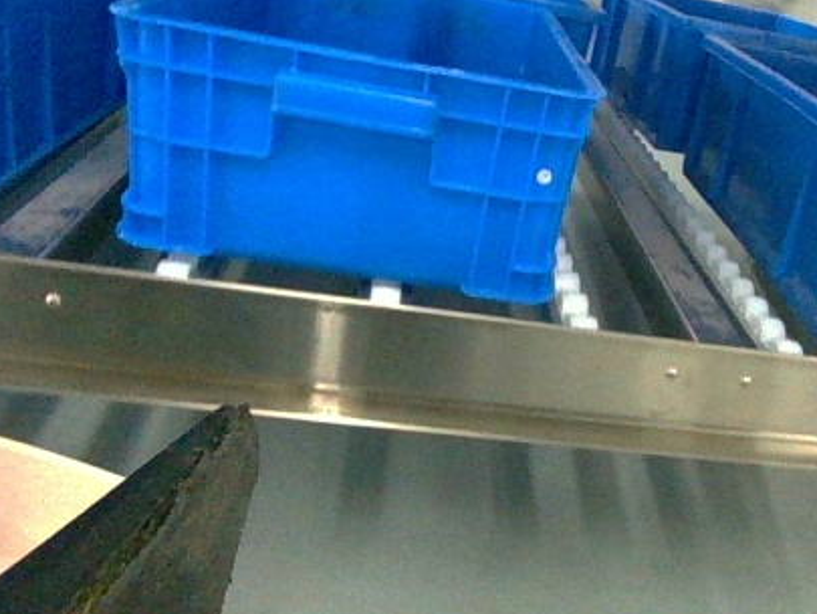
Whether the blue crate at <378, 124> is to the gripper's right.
no
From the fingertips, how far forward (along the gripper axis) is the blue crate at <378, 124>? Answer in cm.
41.1 centimeters
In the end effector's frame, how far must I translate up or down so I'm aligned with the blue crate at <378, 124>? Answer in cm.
down by 11.6 centimeters
